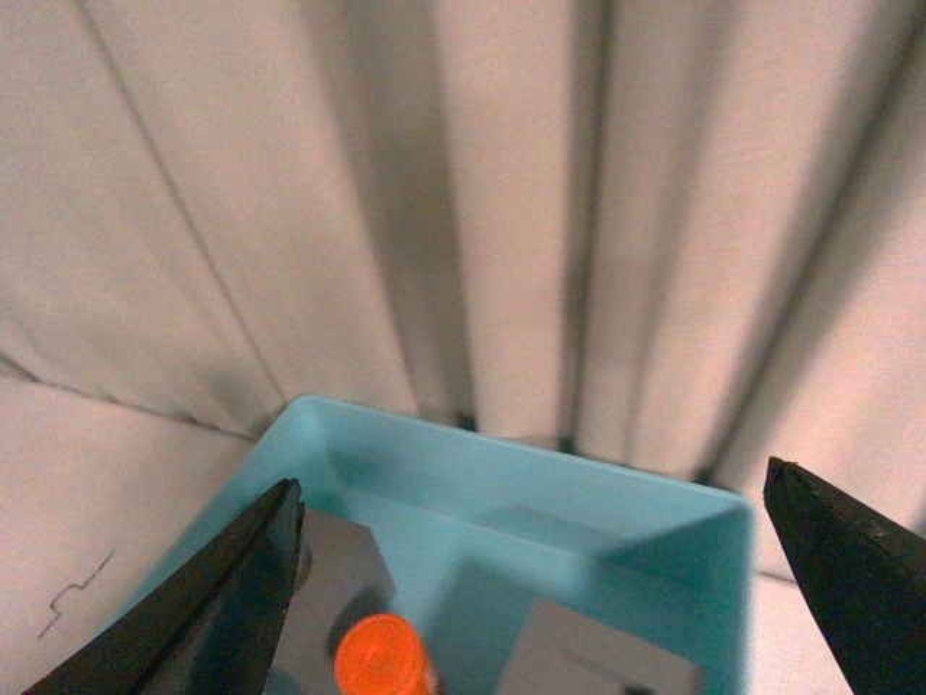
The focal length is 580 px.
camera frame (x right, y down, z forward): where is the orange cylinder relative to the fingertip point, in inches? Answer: [-2.0, 5.1, 7.5]
